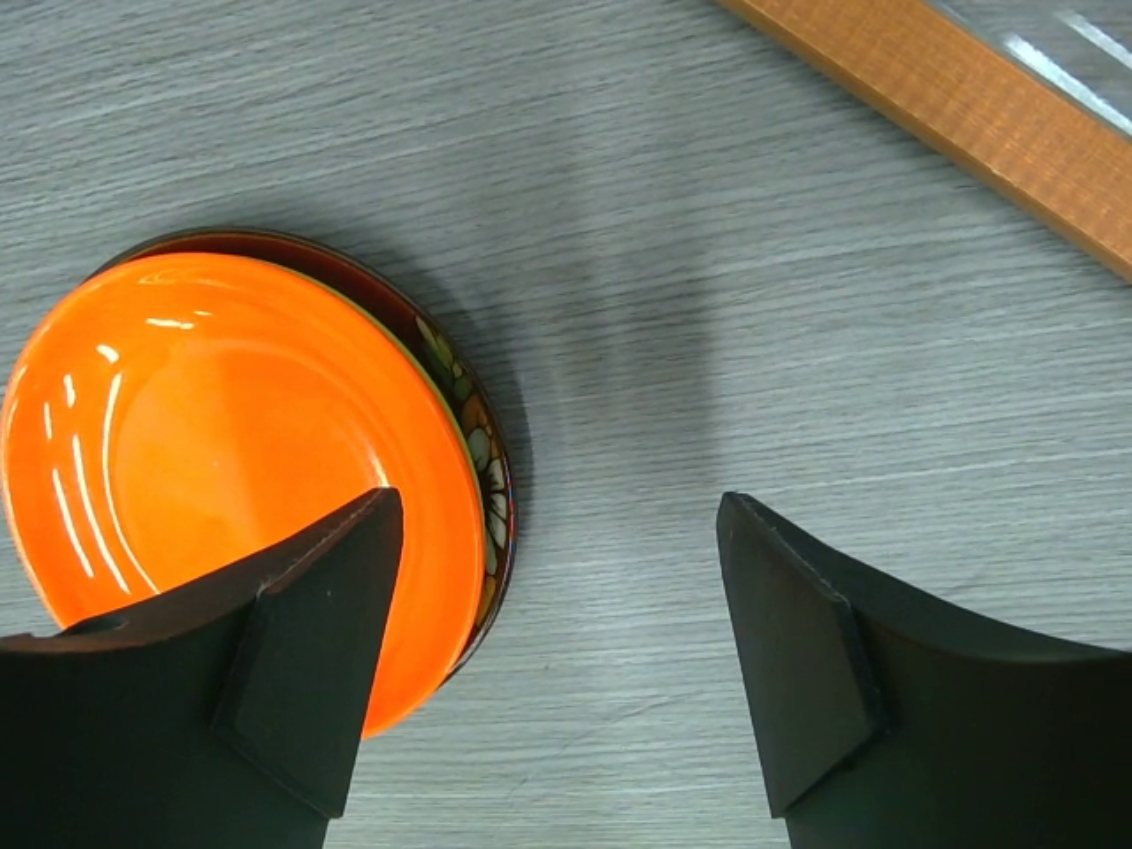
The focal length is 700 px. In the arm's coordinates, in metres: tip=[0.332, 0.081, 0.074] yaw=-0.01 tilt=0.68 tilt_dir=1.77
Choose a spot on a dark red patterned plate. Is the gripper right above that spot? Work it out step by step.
Dark red patterned plate: at (492, 480)
Where the gripper would land: (592, 443)
Offset right in the picture: about -0.025 m
Offset up in the picture: about -0.006 m
Picture right, in the arm's axes = (cos(yaw), sin(yaw)) = (cos(-0.01), sin(-0.01)) = (1.000, -0.010)
Picture up, in the arm's axes = (-sin(yaw), cos(yaw)) = (0.010, 1.000)
Move = offset right * picture right + offset up * picture up = -0.025 * (1.000, -0.010) + (-0.006) * (0.010, 1.000) = (-0.025, -0.006) m
Target = tip + move = (0.332, 0.081) + (-0.025, -0.006) = (0.307, 0.075) m
Length of the move = sqrt((-0.025)^2 + (-0.006)^2) = 0.026 m
Lined up (within 0.02 m)? 0.026 >= 0.02, so no
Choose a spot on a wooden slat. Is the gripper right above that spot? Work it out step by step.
Wooden slat: at (954, 87)
Where the gripper would land: (592, 443)
Offset right in the picture: about 0.081 m
Offset up in the picture: about 0.089 m
Picture right, in the arm's axes = (cos(yaw), sin(yaw)) = (cos(-0.01), sin(-0.01)) = (1.000, -0.010)
Picture up, in the arm's axes = (-sin(yaw), cos(yaw)) = (0.010, 1.000)
Move = offset right * picture right + offset up * picture up = 0.081 * (1.000, -0.010) + 0.089 * (0.010, 1.000) = (0.082, 0.088) m
Target = tip + move = (0.332, 0.081) + (0.082, 0.088) = (0.414, 0.169) m
Length of the move = sqrt(0.082^2 + 0.088^2) = 0.120 m
Lined up (within 0.02 m)? 0.120 >= 0.02, so no
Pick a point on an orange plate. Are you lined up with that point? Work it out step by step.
Orange plate: at (193, 425)
Where the gripper would land: (592, 443)
Offset right in the picture: about -0.117 m
Offset up in the picture: about 0.005 m
Picture right, in the arm's axes = (cos(yaw), sin(yaw)) = (cos(-0.01), sin(-0.01)) = (1.000, -0.010)
Picture up, in the arm's axes = (-sin(yaw), cos(yaw)) = (0.010, 1.000)
Move = offset right * picture right + offset up * picture up = -0.117 * (1.000, -0.010) + 0.005 * (0.010, 1.000) = (-0.117, 0.006) m
Target = tip + move = (0.332, 0.081) + (-0.117, 0.006) = (0.215, 0.087) m
Length of the move = sqrt((-0.117)^2 + 0.006^2) = 0.117 m
Lined up (within 0.02 m)? 0.117 >= 0.02, so no
